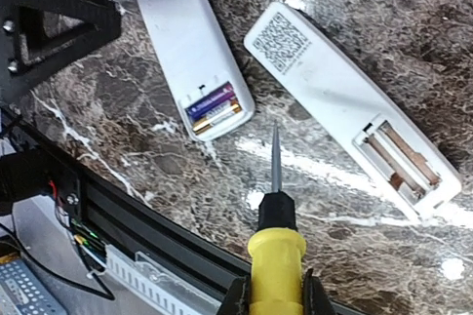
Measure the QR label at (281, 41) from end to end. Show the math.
Real size ~ 2.4 cm
Edges: (267, 58), (295, 26)
Apparent size = sqrt((295 - 267)**2 + (58 - 26)**2) = 43 px
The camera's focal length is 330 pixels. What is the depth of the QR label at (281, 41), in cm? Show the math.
Distance from the camera = focal length * real size / apparent size = 330 * 2.4 / 43 = 18.4 cm
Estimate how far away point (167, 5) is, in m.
0.22
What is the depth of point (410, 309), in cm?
19.3
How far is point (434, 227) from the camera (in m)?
0.18
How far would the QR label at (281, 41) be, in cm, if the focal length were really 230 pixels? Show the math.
Distance from the camera = focal length * real size / apparent size = 230 * 2.4 / 43 = 12.8 cm
